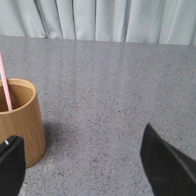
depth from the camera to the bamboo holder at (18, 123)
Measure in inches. The bamboo holder at (18, 123) sits about 10.8 in away.
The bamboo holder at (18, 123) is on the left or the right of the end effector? The answer is left.
